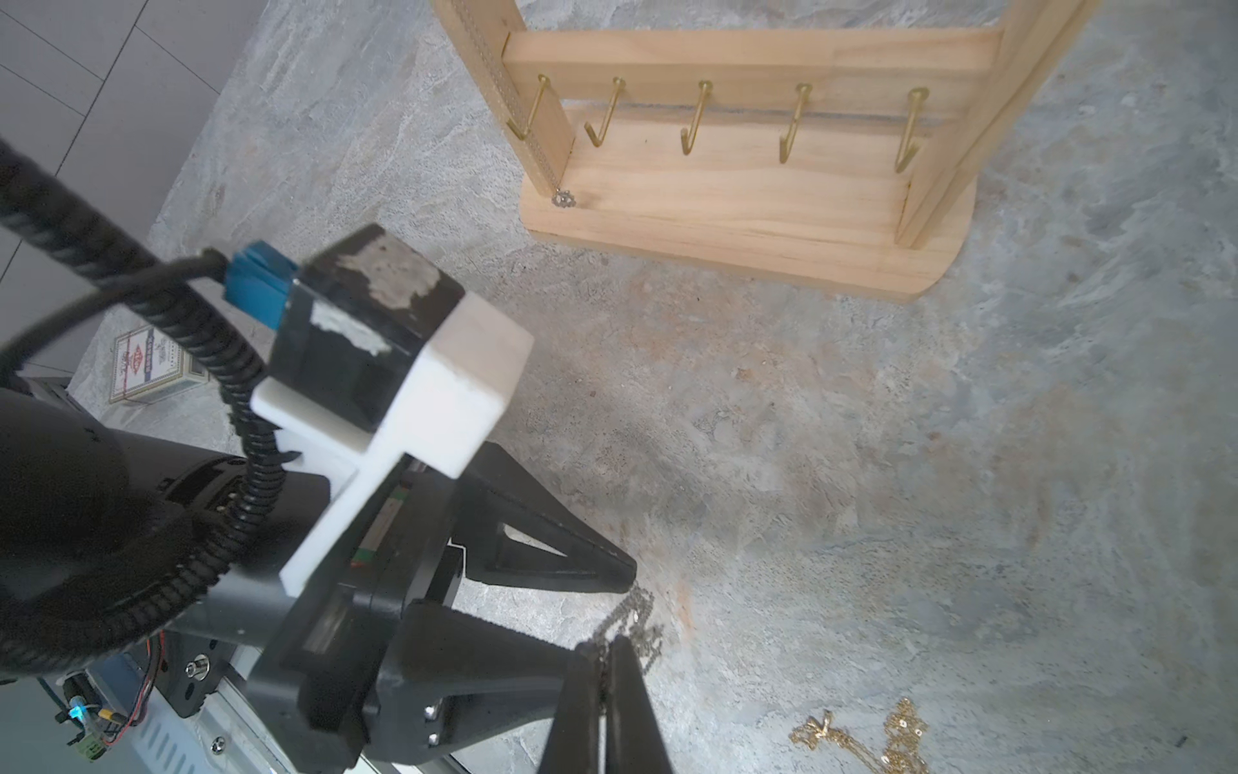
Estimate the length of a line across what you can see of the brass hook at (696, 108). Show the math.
Real size: about 3.3 cm
Endpoints: (683, 151), (705, 80)
Size in the image = sqrt((705 - 683)^2 + (151 - 80)^2) = 74 px
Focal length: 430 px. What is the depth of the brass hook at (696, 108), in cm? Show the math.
Depth = focal length * real size / size in the image = 430 * 3.3 / 74 = 19.2 cm
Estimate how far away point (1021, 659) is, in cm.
19.3
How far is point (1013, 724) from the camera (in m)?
0.19
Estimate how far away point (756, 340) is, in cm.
25.1
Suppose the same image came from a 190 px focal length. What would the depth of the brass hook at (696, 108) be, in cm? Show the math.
Depth = focal length * real size / size in the image = 190 * 3.3 / 74 = 8.5 cm
